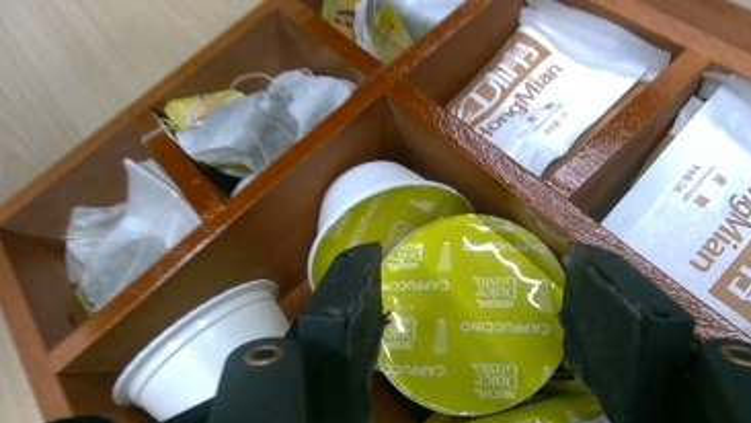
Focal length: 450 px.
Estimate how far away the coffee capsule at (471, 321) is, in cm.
11.4
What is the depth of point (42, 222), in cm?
15.1
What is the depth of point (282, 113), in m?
0.14
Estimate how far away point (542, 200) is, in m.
0.11
